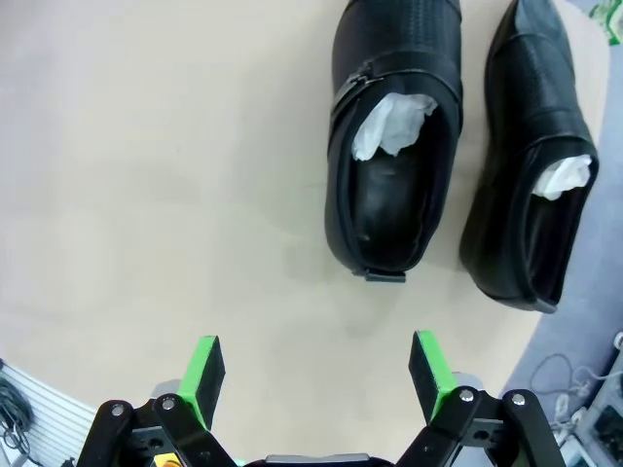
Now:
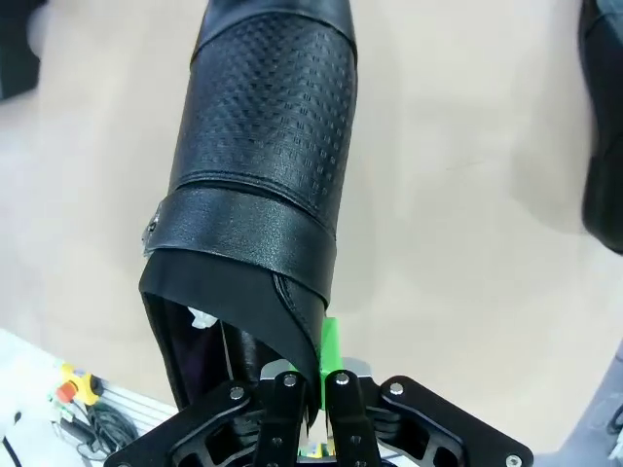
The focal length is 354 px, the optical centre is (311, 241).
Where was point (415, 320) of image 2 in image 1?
[263, 336]
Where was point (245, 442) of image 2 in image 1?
on the gripper
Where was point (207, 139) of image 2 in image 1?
moved
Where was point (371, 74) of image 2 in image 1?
[239, 79]
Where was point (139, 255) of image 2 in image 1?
[21, 236]
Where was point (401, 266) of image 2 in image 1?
[249, 279]
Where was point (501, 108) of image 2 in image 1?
hidden
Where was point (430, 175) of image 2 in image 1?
[285, 189]
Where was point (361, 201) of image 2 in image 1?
[212, 209]
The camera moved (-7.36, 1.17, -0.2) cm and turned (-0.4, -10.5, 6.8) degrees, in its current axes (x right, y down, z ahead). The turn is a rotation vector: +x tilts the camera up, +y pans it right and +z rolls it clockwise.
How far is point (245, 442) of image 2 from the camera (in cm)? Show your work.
Same point in image 1: it moves with the camera, so can't triangulate
Estimated depth ≈ 9.8 cm
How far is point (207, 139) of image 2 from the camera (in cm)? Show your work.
Same point in image 1: it moved, so can't triangulate
Estimated depth ≈ 11.1 cm
